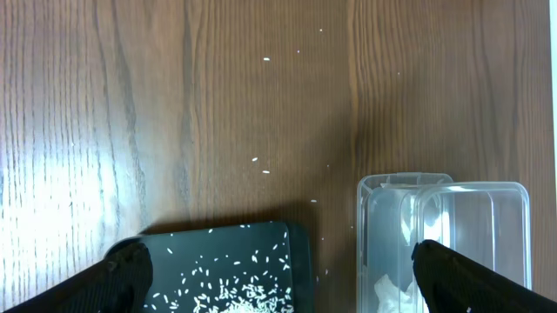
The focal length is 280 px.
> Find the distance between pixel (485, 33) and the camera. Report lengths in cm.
40.5 centimeters.
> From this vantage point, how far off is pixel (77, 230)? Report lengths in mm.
268 millimeters.
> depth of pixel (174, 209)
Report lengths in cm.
29.1 centimeters.
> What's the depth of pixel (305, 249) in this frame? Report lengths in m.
0.326 meters.
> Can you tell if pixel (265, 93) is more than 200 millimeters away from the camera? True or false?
True.
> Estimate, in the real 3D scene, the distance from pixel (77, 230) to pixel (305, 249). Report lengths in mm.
233 millimeters.
